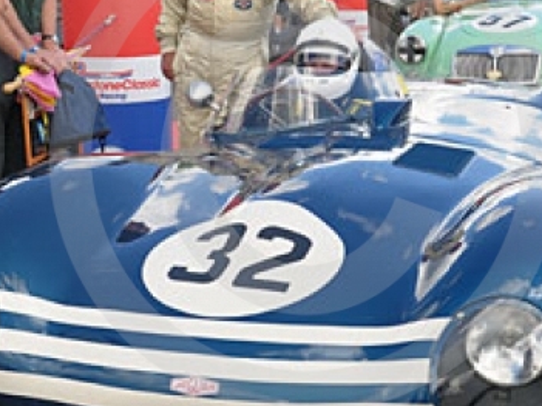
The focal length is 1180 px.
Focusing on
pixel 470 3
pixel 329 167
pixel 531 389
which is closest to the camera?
pixel 531 389

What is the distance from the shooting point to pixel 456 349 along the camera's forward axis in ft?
8.48

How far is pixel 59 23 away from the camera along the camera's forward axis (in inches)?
320

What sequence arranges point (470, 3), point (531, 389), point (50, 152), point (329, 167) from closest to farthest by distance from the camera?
point (531, 389) → point (329, 167) → point (50, 152) → point (470, 3)

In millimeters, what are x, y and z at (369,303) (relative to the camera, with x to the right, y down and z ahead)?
(231, 235, 2756)

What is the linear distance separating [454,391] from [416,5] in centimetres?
739

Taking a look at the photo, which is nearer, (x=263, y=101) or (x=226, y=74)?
(x=263, y=101)

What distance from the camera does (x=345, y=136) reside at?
3.87 meters

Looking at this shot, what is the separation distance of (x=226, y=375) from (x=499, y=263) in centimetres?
69

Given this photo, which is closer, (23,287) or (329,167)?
(23,287)

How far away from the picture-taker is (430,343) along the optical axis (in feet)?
8.60

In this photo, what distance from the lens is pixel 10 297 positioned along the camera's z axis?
2877 mm

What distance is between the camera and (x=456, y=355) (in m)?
2.58

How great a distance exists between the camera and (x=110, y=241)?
3.09 m

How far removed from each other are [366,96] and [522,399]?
1711 millimetres

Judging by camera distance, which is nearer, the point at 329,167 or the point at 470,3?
the point at 329,167

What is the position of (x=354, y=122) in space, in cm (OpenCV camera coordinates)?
(28, -27, 400)

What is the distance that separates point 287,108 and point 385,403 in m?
1.66

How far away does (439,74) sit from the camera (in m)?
8.19

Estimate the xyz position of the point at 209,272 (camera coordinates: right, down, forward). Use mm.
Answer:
(-150, 170, 2897)

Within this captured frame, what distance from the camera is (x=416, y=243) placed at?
298 centimetres

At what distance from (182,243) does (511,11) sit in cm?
656

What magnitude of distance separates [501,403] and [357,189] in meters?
0.89
